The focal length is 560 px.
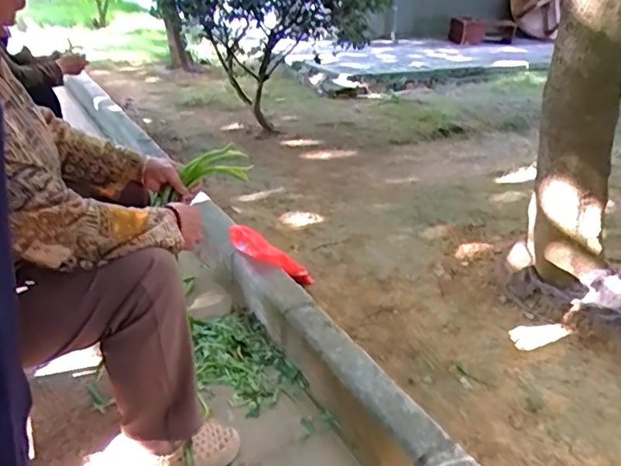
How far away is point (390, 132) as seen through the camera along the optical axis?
2.922m

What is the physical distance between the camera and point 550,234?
150.2 cm

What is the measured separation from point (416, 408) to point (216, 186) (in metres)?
1.321

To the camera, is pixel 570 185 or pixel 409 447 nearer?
pixel 409 447

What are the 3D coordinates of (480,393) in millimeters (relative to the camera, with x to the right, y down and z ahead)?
(377, 357, 1234)

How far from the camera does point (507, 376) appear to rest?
4.175 ft

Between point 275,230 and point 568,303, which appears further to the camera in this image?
point 275,230

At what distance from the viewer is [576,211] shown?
4.862 ft

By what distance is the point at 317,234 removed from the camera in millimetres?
1881

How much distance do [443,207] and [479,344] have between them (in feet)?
2.757

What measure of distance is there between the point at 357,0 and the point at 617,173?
139.3 cm

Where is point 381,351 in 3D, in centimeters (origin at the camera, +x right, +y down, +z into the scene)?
(17.0, 28.3, 133.3)

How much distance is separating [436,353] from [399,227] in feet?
2.143

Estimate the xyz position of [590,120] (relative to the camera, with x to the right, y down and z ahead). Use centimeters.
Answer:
(69.1, -27.8, 137.2)

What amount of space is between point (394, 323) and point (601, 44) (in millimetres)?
829

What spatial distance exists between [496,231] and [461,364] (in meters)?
0.751

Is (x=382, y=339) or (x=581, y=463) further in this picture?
(x=382, y=339)

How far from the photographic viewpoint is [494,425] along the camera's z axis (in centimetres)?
116.6

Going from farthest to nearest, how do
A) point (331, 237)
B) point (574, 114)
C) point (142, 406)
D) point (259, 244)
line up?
point (331, 237), point (259, 244), point (574, 114), point (142, 406)

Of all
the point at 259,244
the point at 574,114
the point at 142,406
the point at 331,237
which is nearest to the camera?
the point at 142,406

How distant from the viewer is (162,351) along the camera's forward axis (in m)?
0.894

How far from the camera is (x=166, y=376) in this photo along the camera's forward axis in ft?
3.037

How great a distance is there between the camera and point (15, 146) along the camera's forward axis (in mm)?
713
